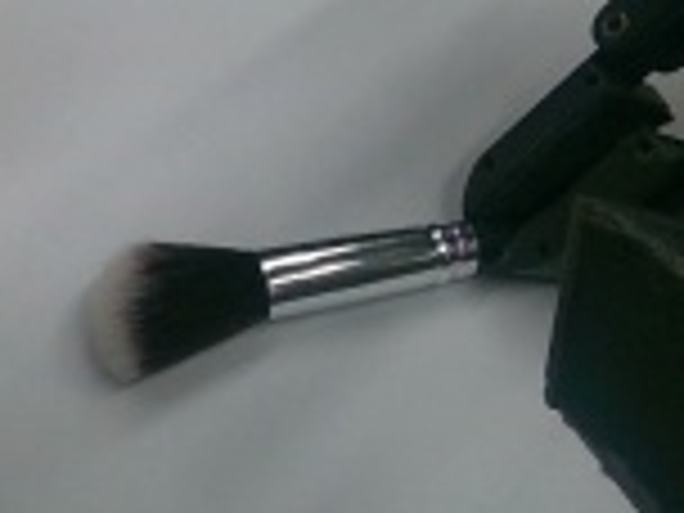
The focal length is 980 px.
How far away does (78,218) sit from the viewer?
21.1 cm

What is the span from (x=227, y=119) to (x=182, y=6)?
1.77 inches

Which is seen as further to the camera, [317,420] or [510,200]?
[510,200]

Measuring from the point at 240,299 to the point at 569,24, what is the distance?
144 millimetres

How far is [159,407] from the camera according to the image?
0.19 meters

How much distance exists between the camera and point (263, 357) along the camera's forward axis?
19.9cm

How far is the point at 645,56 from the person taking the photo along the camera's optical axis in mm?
207

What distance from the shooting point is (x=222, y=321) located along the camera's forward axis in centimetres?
18.8

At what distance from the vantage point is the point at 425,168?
0.788 feet

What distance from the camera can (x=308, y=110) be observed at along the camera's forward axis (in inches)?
9.68

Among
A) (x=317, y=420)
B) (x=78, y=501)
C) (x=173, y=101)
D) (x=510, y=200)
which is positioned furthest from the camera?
(x=173, y=101)

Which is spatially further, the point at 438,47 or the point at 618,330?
the point at 438,47

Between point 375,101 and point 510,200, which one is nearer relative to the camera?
point 510,200

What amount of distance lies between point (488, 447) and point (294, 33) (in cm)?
12.2

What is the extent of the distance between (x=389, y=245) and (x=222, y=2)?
9.9cm

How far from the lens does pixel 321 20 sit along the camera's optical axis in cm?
26.8

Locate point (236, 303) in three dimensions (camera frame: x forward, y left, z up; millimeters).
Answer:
(189, 21, -9)

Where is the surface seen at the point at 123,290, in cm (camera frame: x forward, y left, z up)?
(18.6, 4.2, -0.7)

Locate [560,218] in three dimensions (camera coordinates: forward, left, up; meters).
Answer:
(0.211, -0.042, 0.008)

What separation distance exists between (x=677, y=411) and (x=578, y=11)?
0.722 ft

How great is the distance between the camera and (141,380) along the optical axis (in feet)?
0.62

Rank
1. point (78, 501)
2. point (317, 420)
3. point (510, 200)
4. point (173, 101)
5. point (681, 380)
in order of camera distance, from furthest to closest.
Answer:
point (173, 101)
point (510, 200)
point (317, 420)
point (78, 501)
point (681, 380)

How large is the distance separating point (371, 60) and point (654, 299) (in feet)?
0.59
